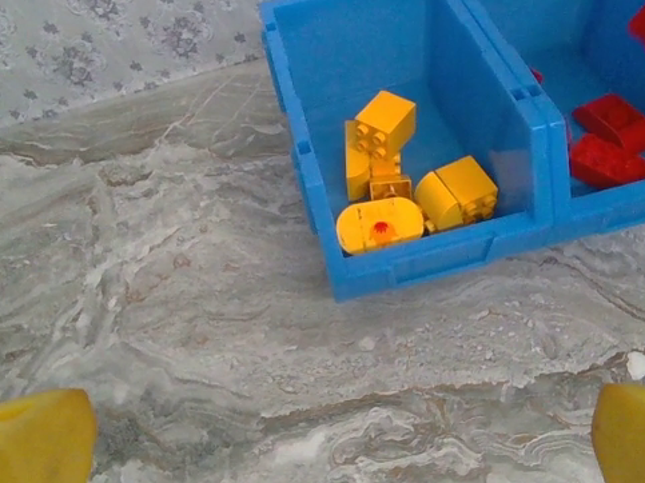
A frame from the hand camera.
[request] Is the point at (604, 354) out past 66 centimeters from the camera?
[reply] no
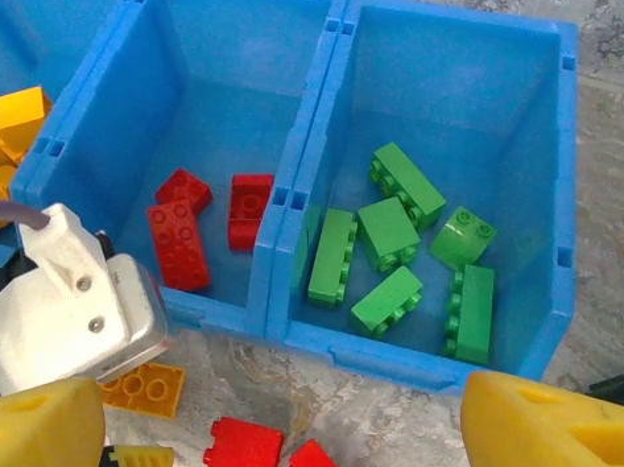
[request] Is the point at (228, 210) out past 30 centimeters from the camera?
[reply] yes
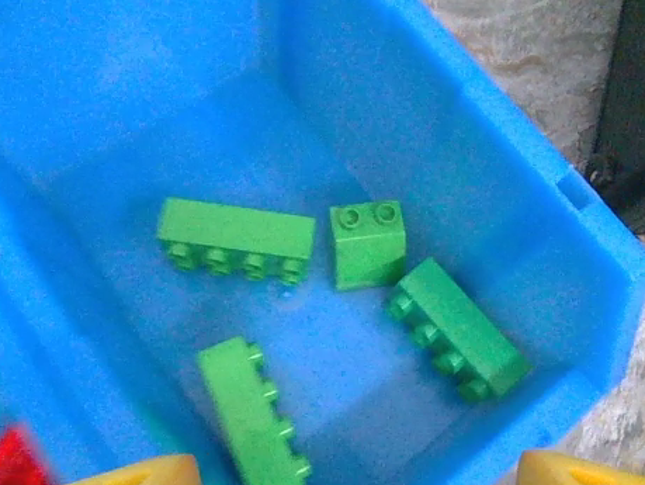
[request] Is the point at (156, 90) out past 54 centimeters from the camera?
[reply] no
